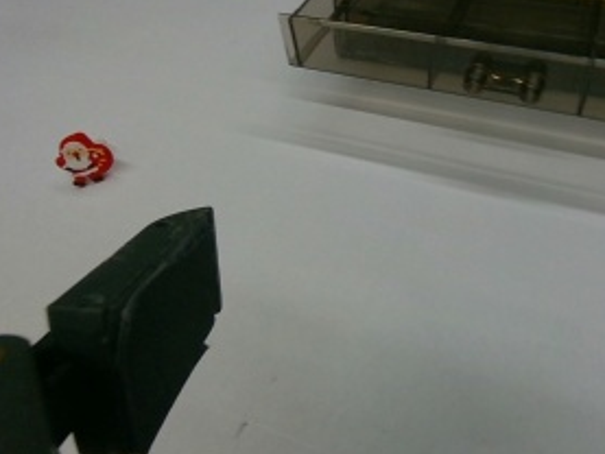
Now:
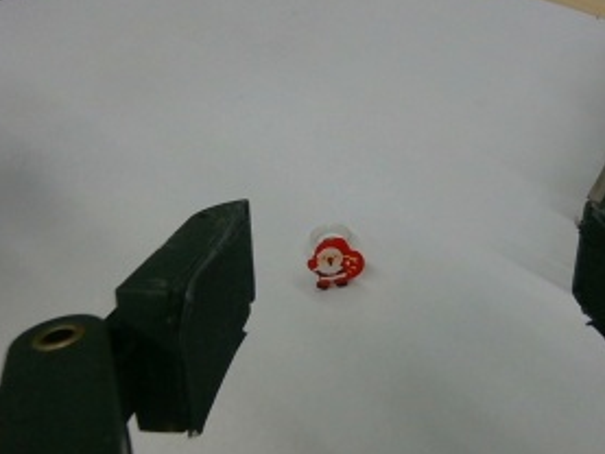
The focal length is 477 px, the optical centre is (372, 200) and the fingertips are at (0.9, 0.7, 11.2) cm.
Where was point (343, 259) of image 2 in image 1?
[88, 152]
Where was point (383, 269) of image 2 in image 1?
[138, 164]
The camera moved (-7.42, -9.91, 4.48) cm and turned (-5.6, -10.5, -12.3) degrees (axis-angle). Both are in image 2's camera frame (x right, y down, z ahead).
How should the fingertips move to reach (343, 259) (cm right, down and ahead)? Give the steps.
In image 1: (88, 152)
Lens distortion: small
Corrected for the turn = (88, 152) rotated by (5.6, 10.5, 12.3) degrees = (211, 63)
Shift in y = 63 − 259 = -196 px
Pixels from centre = 63 − 200 = -137 px
Depth = (focal length × move down − pixels from centre × move ahead) ÷ shift = (477 × (-9.91) − (-137) × 4.48) ÷ (-196) = (-4727.07 − (-613.76)) ÷ (-196) = -4113.31 ÷ (-196) = 21.0 cm
Right of the camera = (x − centre x) × depth ÷ focal length = (343 − 372) × 21.0 ÷ 477 = -1.3 cm
Down from the camera = (y − centre y) × depth ÷ focal length = (259 − 200) × 21.0 ÷ 477 = 2.6 cm
Offset = (right, down, depth) − fingertips = (-1.3, 2.6, 21.0) − (0.9, 0.7, 11.2) = (-2.2, 1.9, 9.8) cm
Between the fingers? no
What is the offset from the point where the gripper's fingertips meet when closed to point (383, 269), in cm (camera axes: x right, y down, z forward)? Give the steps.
In image 1: (138, 164)
Lens distortion: small
Corrected for the turn = (138, 164) rotated by (5.6, 10.5, 12.3) degrees = (252, 83)
Shift in y = 83 − 269 = -186 px
Pixels from centre = 83 − 200 = -117 px
Depth = (focal length × move down − pixels from centre × move ahead) ÷ shift = (477 × (-9.91) − (-117) × 4.48) ÷ (-186) = (-4727.07 − (-524.16)) ÷ (-186) = -4202.91 ÷ (-186) = 22.6 cm
Right of the camera = (x − centre x) × depth ÷ focal length = (383 − 372) × 22.6 ÷ 477 = 0.5 cm
Down from the camera = (y − centre y) × depth ÷ focal length = (269 − 200) × 22.6 ÷ 477 = 3.3 cm
Offset = (right, down, depth) − fingertips = (0.5, 3.3, 22.6) − (0.9, 0.7, 11.2) = (-0.4, 2.6, 11.4) cm
Between the fingers? no
